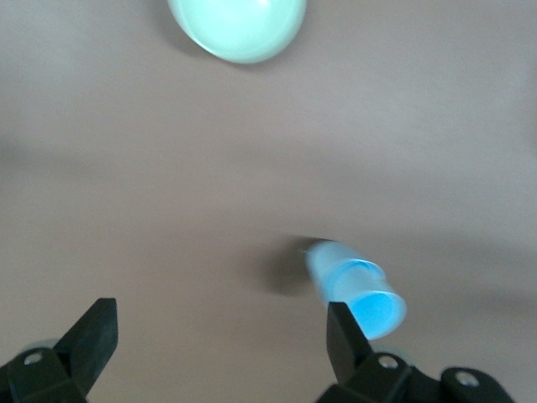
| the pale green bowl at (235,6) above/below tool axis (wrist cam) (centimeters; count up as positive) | 24 |
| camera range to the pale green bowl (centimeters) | 41 |
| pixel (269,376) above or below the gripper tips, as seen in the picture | below |
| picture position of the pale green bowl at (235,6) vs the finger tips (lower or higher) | higher |
